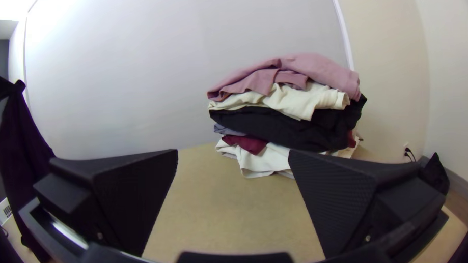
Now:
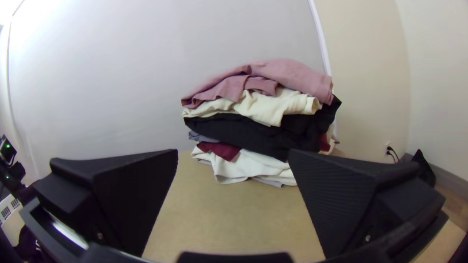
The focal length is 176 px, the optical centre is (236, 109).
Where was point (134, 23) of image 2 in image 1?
[156, 16]
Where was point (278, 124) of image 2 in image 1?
[309, 118]
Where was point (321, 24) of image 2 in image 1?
[344, 20]
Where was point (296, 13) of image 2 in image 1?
[319, 9]
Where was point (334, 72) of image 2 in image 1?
[357, 68]
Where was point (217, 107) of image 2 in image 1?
[245, 100]
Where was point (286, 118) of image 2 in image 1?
[317, 113]
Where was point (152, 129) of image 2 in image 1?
[175, 121]
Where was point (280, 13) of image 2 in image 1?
[304, 9]
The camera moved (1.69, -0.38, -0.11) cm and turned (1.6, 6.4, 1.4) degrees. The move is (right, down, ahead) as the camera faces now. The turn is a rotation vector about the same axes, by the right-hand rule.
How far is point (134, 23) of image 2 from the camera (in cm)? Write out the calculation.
Same point in image 1: (156, 16)
Lens distortion: too large to triangulate
Estimated depth ≈ 52.5 cm
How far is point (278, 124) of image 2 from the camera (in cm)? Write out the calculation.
Same point in image 1: (309, 118)
Lens distortion: too large to triangulate
Estimated depth ≈ 23.3 cm
